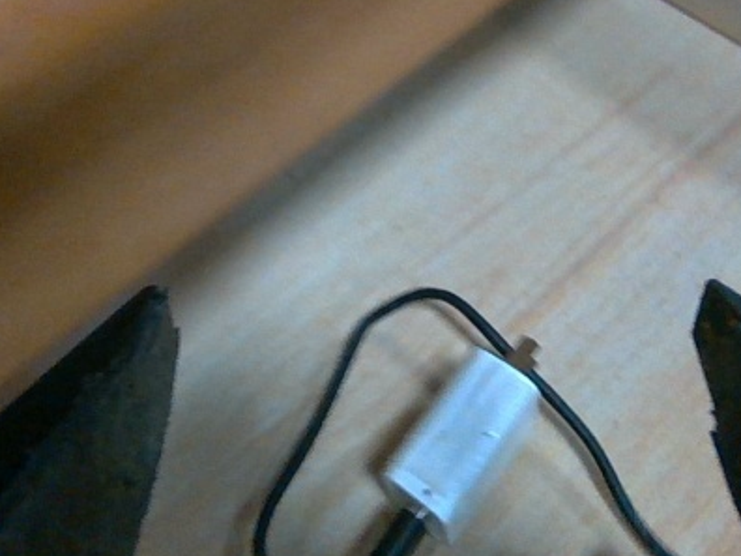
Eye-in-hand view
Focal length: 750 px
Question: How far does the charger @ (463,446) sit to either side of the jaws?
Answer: Right by 2.3 centimetres.

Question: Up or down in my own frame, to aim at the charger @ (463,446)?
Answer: Down.

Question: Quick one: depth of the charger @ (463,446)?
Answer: 21.8 centimetres.

